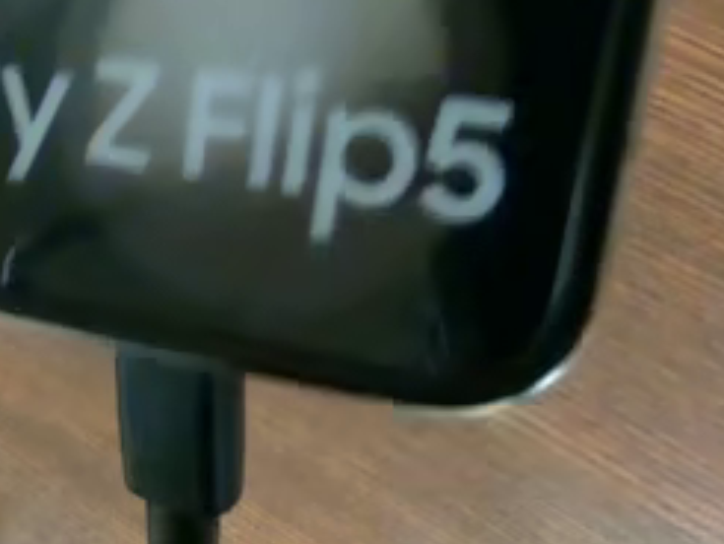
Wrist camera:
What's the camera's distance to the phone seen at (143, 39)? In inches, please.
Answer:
~2.3 inches
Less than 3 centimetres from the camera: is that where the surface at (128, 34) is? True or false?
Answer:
false
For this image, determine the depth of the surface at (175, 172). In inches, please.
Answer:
~2.3 inches
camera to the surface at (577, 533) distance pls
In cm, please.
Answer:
~27.5 centimetres
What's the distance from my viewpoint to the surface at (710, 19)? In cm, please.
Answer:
~25.5 centimetres
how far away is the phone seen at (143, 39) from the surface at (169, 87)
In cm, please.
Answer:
~0.3 centimetres
